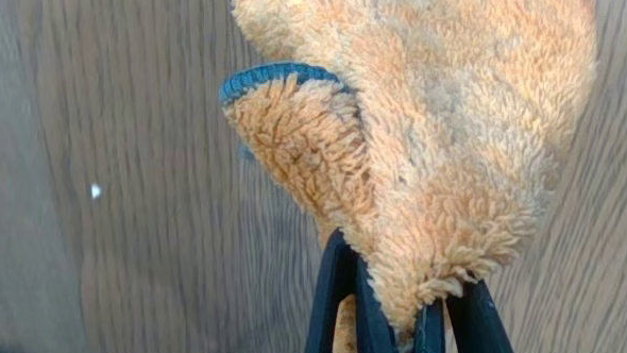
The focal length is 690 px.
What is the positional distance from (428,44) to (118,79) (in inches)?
11.64

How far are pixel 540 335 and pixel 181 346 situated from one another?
0.257m

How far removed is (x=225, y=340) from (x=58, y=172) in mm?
162

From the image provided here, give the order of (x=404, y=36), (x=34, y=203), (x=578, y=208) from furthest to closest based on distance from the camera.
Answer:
(x=34, y=203) > (x=578, y=208) > (x=404, y=36)

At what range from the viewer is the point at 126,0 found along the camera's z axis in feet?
1.299

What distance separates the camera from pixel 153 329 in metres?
0.495

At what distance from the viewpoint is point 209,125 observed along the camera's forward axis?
0.420m

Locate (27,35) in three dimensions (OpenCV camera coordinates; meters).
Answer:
(-0.167, -0.080, 0.413)

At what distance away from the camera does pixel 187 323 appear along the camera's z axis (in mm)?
488

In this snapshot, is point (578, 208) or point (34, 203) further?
point (34, 203)

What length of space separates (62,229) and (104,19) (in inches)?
5.90

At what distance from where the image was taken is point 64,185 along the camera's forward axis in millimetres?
453

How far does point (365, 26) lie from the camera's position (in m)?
0.162

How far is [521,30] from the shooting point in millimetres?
174

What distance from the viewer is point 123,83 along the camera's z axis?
16.43 inches

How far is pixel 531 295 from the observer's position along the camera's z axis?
44.0 cm

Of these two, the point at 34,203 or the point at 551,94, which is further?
the point at 34,203

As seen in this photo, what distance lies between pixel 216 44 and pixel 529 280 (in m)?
0.243

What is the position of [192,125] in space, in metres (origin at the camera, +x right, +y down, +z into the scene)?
(-0.073, -0.030, 0.422)

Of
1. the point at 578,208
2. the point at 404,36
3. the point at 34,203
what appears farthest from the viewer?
the point at 34,203

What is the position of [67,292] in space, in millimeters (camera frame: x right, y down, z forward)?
(-179, 84, 492)

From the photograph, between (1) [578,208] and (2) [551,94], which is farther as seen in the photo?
(1) [578,208]

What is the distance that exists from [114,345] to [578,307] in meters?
0.335
